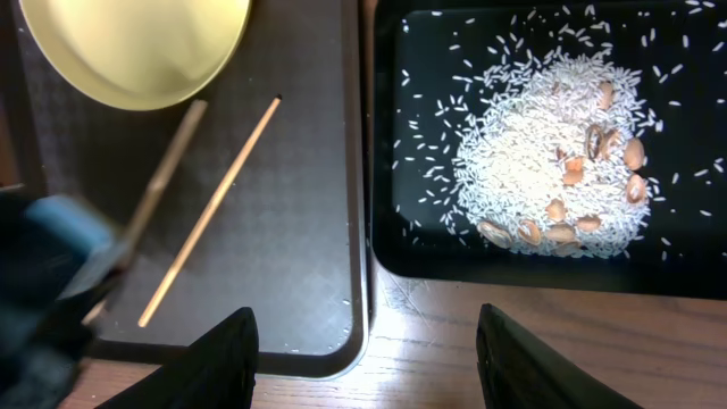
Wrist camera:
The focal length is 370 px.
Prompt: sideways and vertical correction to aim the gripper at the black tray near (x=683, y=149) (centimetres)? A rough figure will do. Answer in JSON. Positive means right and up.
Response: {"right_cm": 21, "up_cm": 0}

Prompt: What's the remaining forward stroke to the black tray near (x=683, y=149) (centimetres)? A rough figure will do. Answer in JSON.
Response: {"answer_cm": 16}

